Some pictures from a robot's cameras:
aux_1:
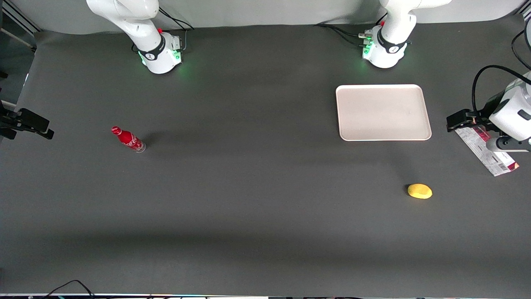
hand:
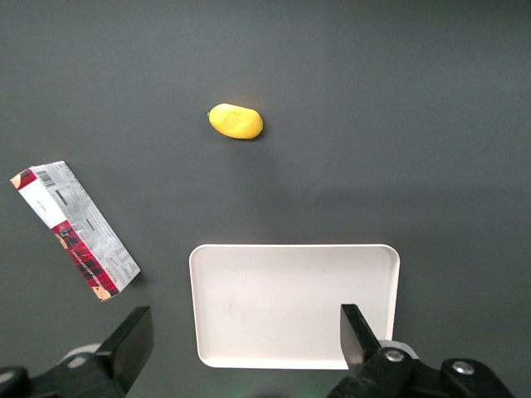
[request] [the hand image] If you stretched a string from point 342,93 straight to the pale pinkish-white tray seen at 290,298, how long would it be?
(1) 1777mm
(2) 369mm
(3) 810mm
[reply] (2) 369mm
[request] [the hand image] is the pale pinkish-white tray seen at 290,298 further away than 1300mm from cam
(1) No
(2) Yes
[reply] (1) No
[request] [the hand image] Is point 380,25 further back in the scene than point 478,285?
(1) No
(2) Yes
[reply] (1) No
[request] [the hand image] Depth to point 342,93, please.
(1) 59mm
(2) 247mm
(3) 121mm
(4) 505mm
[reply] (4) 505mm
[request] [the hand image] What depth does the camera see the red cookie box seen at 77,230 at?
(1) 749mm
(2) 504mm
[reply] (2) 504mm
